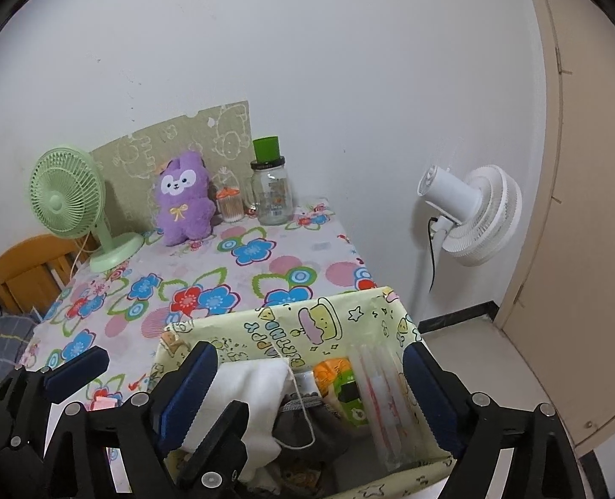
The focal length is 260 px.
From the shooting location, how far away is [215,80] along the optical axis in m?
0.510

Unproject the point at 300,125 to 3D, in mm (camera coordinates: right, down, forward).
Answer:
(-18, -311, 604)

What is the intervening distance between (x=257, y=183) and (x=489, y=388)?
118.6 centimetres

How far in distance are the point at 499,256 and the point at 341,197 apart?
79.0cm

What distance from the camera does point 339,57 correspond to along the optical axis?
52.2cm

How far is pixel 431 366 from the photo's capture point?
0.276 ft

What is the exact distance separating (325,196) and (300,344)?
1.787ft

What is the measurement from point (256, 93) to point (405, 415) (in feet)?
2.178

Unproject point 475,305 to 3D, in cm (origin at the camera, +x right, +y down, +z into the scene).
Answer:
(83.0, 25.8, 108.4)

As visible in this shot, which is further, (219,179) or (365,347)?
(219,179)

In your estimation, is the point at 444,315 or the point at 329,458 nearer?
the point at 329,458

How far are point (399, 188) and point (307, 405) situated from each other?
691 millimetres

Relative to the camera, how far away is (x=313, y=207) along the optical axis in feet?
2.081

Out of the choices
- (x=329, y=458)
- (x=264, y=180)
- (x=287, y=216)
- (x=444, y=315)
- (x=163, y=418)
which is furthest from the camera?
(x=444, y=315)

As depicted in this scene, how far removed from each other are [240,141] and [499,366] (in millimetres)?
1359

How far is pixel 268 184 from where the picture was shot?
519 millimetres

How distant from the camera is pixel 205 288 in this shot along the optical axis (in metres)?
0.396

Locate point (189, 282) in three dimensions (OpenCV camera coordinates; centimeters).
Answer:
(-20.2, 5.3, 41.5)

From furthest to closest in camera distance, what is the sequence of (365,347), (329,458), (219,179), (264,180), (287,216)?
(219,179)
(287,216)
(264,180)
(365,347)
(329,458)

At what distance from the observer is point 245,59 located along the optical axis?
49.6cm

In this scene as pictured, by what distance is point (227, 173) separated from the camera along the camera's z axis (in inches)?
24.95

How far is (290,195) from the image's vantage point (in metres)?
0.551
